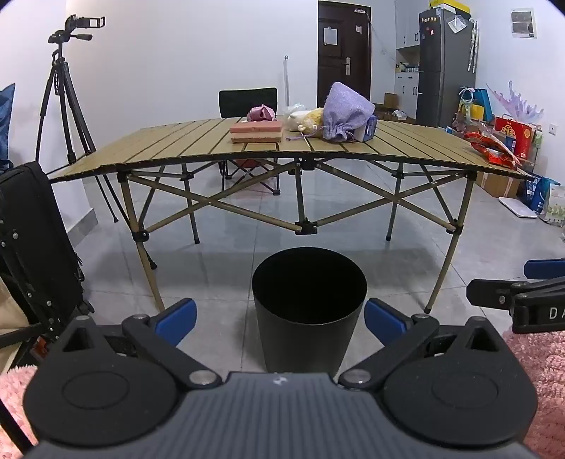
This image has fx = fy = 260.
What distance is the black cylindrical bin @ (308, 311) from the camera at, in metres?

Approximately 0.642 metres

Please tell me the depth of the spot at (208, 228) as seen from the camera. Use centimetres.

Approximately 117.3 centimetres

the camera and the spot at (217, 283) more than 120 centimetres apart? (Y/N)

N

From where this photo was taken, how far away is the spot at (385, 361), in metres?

Approximately 0.065 metres

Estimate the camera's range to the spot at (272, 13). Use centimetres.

Approximately 147.8 centimetres

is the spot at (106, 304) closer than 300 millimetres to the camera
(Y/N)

N

